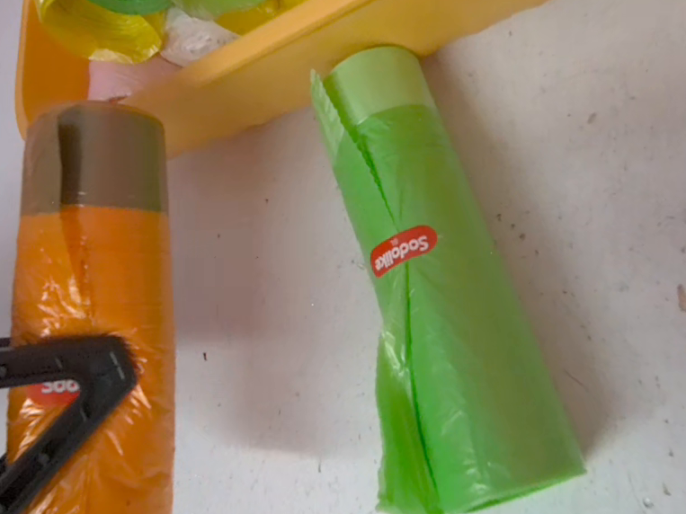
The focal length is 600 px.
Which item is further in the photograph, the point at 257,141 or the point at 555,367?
the point at 257,141

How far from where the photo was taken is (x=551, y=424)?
16.7cm

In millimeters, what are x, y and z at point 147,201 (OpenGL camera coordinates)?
(-62, 17, -195)

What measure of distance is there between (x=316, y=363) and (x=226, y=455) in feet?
0.219

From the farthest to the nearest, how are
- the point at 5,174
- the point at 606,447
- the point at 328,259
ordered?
1. the point at 5,174
2. the point at 328,259
3. the point at 606,447

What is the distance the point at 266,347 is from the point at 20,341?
0.110m

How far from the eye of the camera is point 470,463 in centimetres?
16.5

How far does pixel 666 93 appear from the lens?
0.186 metres

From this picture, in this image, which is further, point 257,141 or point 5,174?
point 5,174

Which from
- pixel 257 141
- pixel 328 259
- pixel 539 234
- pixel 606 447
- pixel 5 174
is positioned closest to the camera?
pixel 606 447

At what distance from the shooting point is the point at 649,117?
0.615ft

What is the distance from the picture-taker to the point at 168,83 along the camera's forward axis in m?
0.233

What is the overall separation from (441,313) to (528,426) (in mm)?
39

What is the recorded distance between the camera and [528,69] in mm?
218

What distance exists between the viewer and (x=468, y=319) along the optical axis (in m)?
0.180

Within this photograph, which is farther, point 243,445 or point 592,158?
point 243,445

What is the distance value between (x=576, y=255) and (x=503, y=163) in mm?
42

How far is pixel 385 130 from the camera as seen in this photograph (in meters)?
0.207

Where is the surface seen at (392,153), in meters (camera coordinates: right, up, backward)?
(0.017, 0.033, -0.203)

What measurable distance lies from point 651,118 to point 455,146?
0.230 ft

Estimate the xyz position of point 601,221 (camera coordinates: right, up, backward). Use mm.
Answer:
(84, 11, -193)

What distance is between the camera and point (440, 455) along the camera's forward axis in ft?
0.558
